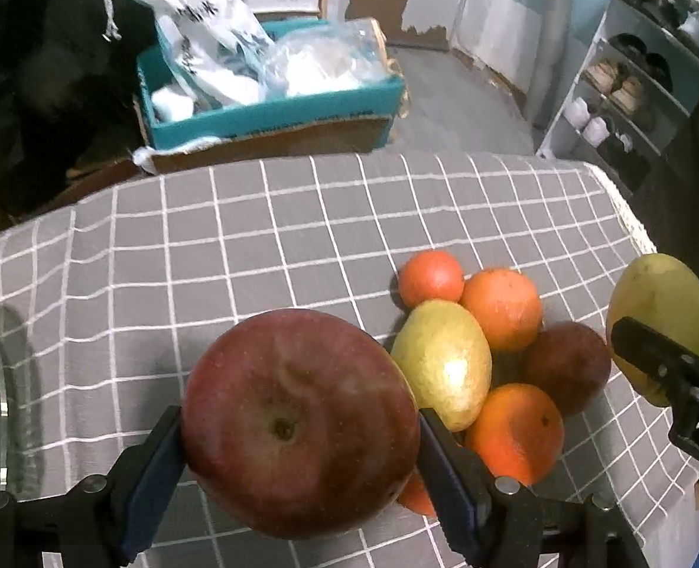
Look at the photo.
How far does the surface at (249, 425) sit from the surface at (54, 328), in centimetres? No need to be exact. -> 19
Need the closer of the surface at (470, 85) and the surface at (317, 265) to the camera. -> surface at (317, 265)
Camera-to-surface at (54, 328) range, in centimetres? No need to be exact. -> 18
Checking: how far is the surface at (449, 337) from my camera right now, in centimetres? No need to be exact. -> 19
